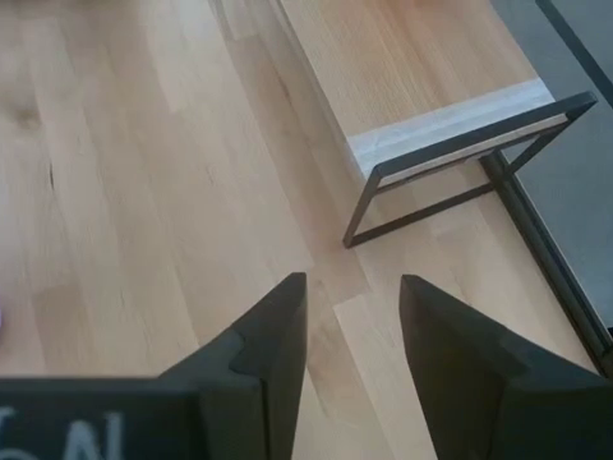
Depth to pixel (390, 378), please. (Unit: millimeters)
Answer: 412 millimeters.
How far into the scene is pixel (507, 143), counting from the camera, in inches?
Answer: 13.5 inches.
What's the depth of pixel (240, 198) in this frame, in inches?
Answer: 18.4 inches.
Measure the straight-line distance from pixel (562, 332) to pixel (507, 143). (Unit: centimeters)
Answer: 23.4 centimeters.
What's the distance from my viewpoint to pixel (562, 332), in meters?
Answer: 0.437 meters.
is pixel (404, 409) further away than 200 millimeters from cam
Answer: Yes.
